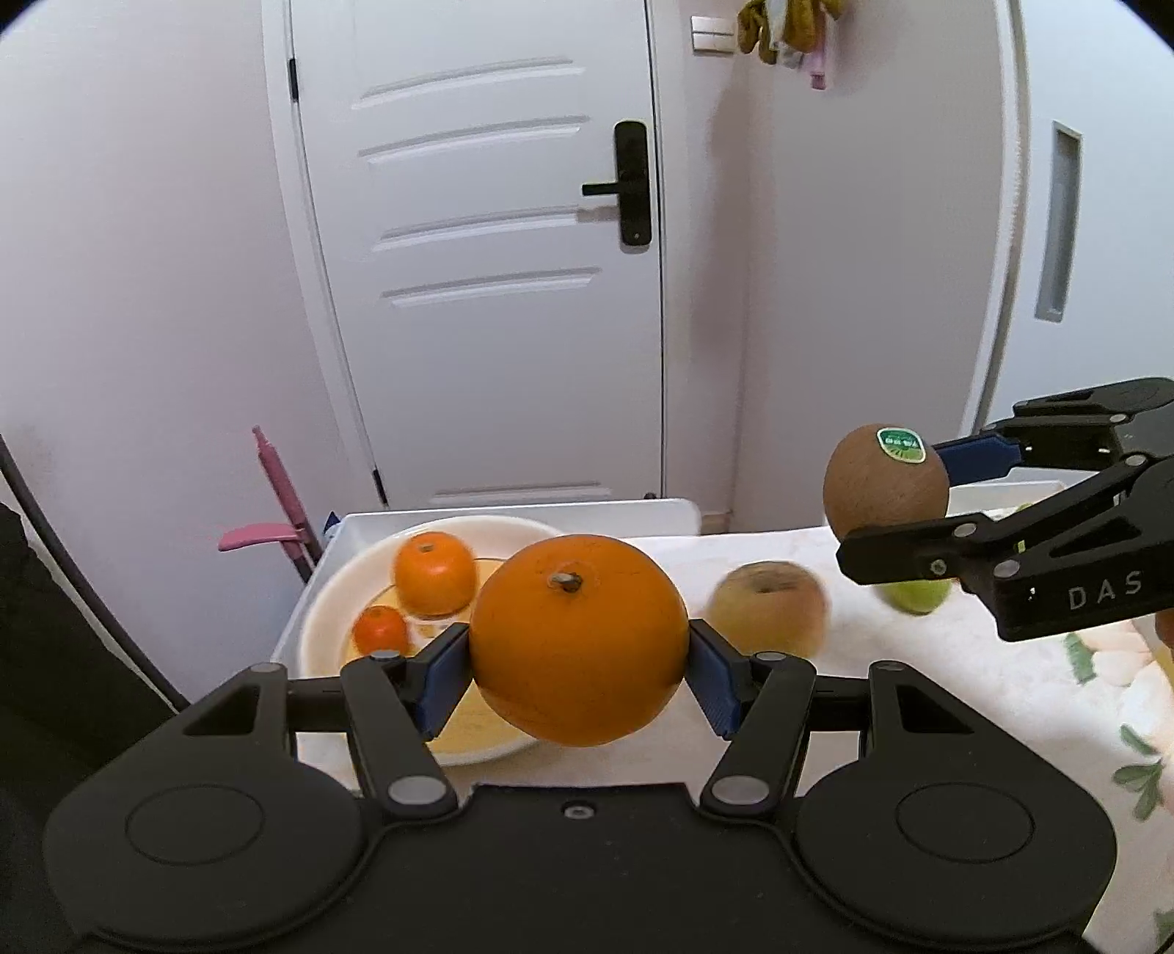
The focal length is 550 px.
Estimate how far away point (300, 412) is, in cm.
113.3
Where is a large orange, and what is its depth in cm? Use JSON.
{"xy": [580, 627], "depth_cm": 12.2}
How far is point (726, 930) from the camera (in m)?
0.04
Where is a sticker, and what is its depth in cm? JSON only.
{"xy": [902, 445], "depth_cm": 16.7}
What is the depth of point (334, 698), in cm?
9.3
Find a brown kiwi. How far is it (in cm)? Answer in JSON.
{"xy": [870, 488], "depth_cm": 16.1}
